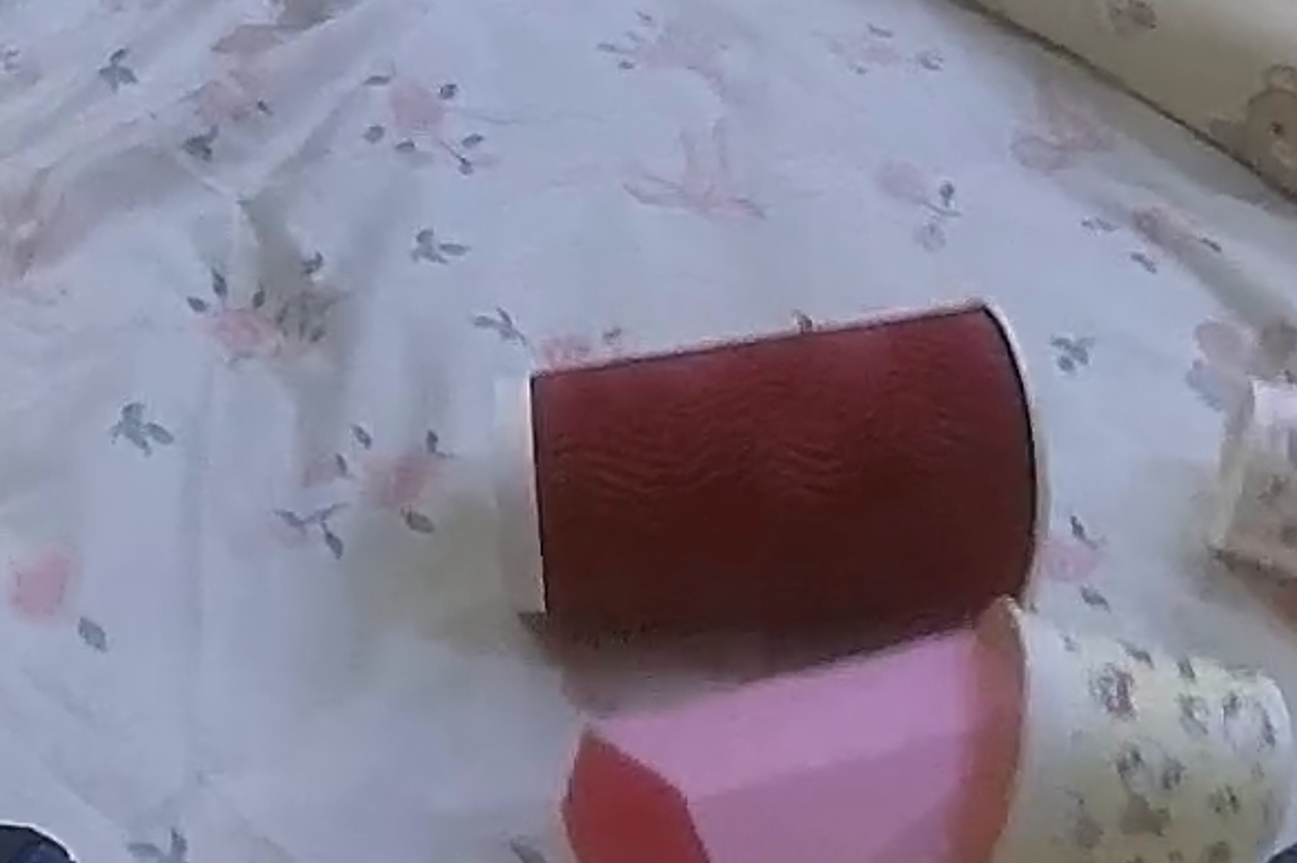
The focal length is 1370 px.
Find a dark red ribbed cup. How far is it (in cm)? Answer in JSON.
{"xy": [784, 501], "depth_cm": 31.5}
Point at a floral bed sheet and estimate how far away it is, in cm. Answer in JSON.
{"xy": [254, 185], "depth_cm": 44.6}
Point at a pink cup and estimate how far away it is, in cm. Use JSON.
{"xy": [784, 819], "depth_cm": 25.8}
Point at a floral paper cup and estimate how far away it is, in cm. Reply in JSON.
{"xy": [1140, 775], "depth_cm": 27.9}
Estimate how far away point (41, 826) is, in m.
0.28
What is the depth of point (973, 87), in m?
0.56
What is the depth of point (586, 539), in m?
0.32
